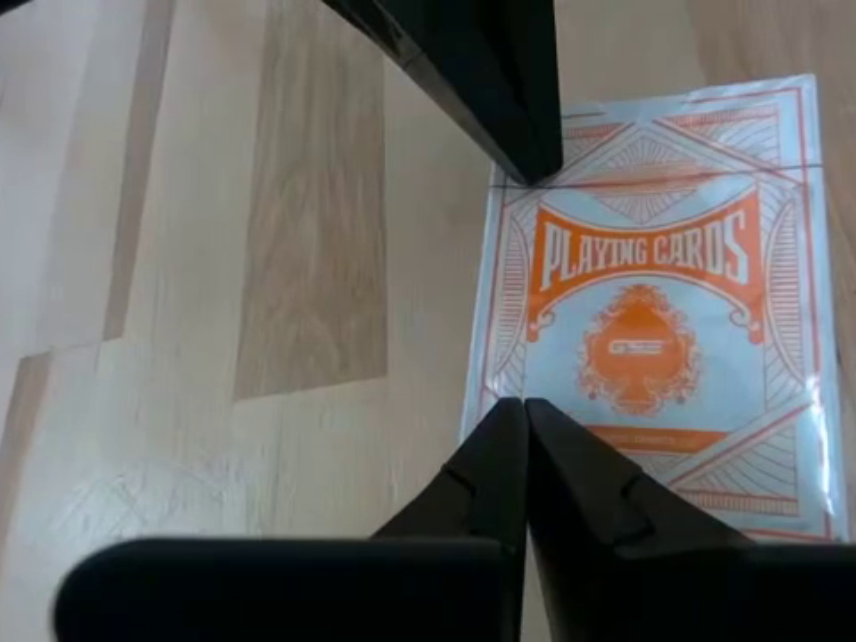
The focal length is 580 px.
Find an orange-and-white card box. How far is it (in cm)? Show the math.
Location: (655, 305)
Edges: (474, 329), (832, 306)
Size in the image = √((832 − 474)² + (329 − 306)²) = 359 px
True size ≈ 6.7 cm
Depth = focal length × true size ÷ size in the image = 580 × 6.7 ÷ 359 = 10.8 cm
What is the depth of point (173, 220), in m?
0.165
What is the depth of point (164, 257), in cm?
16.2
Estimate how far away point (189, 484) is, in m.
0.131
